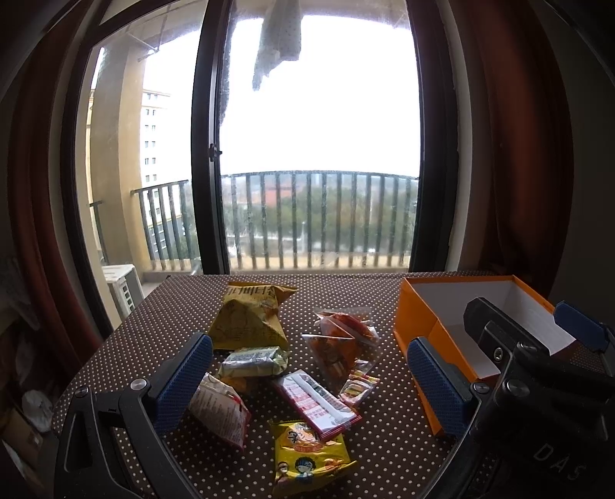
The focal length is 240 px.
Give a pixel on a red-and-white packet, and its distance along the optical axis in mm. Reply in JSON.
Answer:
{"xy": [219, 413], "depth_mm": 213}

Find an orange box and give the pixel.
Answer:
(419,331)

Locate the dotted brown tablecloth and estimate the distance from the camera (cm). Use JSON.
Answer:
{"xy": [365, 292], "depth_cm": 55.8}

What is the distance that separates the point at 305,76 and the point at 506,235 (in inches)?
31.28

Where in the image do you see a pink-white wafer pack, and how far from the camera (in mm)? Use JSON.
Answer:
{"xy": [317, 403], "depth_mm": 258}

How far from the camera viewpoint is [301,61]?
55.9 cm

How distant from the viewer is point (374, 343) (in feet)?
1.228

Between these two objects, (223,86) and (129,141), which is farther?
(129,141)

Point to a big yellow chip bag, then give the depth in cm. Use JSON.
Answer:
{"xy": [250, 319], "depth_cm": 37.9}

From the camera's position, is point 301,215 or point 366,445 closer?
point 366,445

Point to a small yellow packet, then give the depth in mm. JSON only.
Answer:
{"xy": [308, 457], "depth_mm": 185}

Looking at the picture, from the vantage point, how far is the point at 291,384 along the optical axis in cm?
28.9

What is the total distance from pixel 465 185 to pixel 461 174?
0.044 metres

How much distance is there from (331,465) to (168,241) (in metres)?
2.443

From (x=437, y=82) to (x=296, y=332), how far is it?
0.864 meters

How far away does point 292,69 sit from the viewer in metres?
0.572

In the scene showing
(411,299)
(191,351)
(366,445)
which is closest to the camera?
(191,351)

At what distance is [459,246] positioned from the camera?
26.80 inches

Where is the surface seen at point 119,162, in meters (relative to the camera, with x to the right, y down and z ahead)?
(-1.830, -0.981, 1.553)

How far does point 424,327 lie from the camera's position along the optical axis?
0.963ft

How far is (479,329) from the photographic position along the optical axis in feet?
0.280

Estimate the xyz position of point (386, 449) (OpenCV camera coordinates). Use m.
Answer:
(0.087, 0.215, 0.206)

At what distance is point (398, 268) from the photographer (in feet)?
2.858
